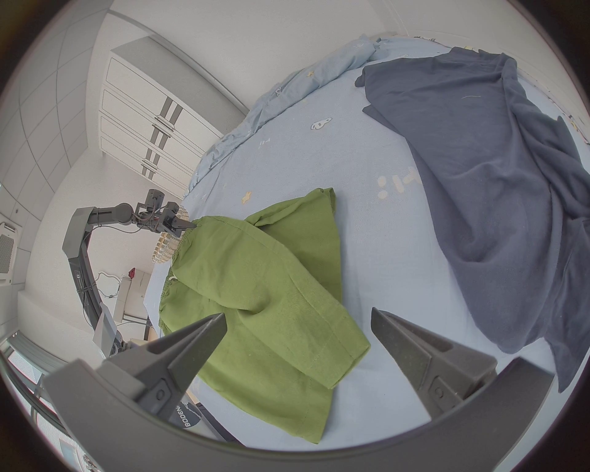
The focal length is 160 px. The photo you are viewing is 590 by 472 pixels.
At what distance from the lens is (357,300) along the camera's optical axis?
0.126m

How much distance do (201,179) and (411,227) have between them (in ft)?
4.078

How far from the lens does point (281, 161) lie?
0.325 meters

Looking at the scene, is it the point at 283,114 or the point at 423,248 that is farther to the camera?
the point at 283,114

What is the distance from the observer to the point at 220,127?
117.9cm

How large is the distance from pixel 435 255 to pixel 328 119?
33.2cm

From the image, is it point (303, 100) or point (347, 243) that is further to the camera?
point (303, 100)

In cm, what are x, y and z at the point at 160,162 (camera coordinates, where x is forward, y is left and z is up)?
(146.9, 163.1, 90.5)

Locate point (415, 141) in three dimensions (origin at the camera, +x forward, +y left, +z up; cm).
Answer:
(13.4, -13.6, 10.6)

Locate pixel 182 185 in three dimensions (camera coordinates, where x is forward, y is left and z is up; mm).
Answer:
(1871, 1555, 703)

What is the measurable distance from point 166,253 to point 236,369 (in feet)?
1.813

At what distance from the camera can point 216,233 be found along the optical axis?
283 mm

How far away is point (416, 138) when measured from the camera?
134mm

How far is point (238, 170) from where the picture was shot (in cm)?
48.6

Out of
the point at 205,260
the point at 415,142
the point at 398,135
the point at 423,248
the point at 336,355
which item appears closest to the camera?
the point at 336,355

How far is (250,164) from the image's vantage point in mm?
443

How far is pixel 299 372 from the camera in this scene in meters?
0.118

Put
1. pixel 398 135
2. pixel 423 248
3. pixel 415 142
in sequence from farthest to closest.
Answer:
pixel 398 135, pixel 415 142, pixel 423 248

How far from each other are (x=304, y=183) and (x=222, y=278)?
190 millimetres

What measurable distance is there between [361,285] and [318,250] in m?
0.057

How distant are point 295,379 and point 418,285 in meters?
0.133

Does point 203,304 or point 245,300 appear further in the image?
point 203,304

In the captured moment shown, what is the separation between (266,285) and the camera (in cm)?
17.6
